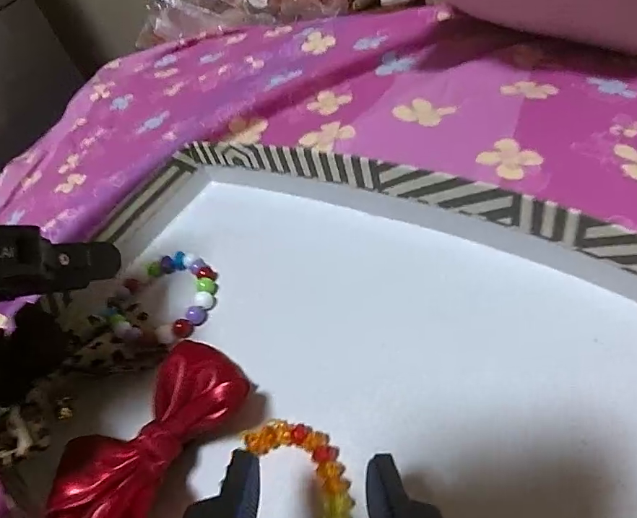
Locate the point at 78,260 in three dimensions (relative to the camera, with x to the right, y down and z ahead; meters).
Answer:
(-0.110, -0.004, 0.183)

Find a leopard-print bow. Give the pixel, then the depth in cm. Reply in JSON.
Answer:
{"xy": [2, 436], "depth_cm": 14.7}

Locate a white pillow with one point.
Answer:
[616,9]

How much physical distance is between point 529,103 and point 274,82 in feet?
0.82

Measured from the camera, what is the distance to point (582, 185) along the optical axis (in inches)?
8.71

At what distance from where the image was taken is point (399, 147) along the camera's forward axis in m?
0.28

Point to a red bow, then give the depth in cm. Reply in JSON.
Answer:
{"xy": [154, 443], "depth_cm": 15.3}

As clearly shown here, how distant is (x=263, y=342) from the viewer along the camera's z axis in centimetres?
19.9

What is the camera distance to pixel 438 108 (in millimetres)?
311

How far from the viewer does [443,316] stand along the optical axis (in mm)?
182

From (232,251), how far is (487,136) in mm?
179

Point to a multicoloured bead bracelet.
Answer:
[204, 290]

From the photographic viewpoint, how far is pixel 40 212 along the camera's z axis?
41.6 centimetres

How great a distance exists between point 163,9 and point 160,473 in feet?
2.60

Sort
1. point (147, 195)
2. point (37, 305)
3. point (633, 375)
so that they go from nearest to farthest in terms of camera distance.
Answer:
point (633, 375), point (37, 305), point (147, 195)

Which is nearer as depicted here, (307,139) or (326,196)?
(326,196)

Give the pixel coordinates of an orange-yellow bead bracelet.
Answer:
[327, 478]

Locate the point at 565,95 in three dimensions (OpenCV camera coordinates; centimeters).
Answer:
(19.0, -13.8, 29.2)

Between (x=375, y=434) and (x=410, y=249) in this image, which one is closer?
(x=375, y=434)

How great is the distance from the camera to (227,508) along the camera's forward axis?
0.09m

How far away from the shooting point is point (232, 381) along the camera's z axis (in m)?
0.17

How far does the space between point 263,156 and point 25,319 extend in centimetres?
16.5
